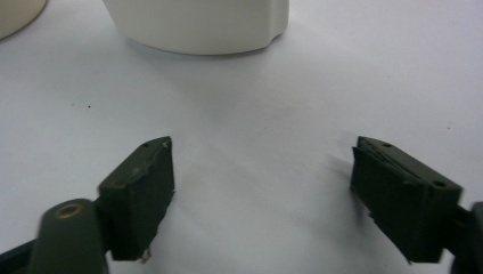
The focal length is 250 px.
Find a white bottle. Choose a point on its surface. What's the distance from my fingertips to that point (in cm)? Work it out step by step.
Where the fingertips would meet: pixel (260, 151), depth: about 11.2 cm
White bottle: pixel (191, 26), depth: about 12.1 cm
Ahead = object depth - fingertip depth = 12.1 - 11.2 = 0.9 cm
Right of the fingertips: about -3.3 cm
Down from the fingertips: about -6.0 cm
Distance = sqrt(ahead^2 + right^2 + down^2) = sqrt(0.9^2 + (-3.3)^2 + (-6.0)^2) = 6.9 cm
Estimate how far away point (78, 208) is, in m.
0.060
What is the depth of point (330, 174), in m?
0.107
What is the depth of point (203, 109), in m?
0.124
